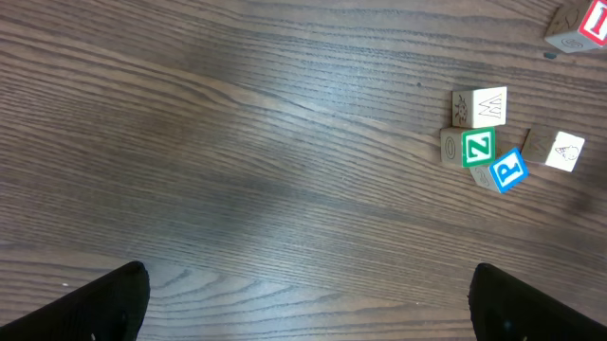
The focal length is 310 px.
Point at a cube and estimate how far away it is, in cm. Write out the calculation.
Position in the image: (479, 104)
Edges: (478, 89), (481, 127)
Apparent span = √((481 − 478)² + (127 − 89)²) = 38 px
True span ≈ 3.0 cm
Depth = focal length × true span ÷ apparent span = 310 × 3.0 ÷ 38 = 24.5 cm
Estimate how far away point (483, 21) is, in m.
0.26
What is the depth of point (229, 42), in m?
0.23
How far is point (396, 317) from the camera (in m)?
0.31
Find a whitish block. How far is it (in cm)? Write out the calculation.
Position in the image: (553, 147)
Edges: (548, 165), (557, 131)
Apparent span = √((557 − 548)² + (165 − 131)²) = 35 px
True span ≈ 3.0 cm
Depth = focal length × true span ÷ apparent span = 310 × 3.0 ÷ 35 = 26.6 cm
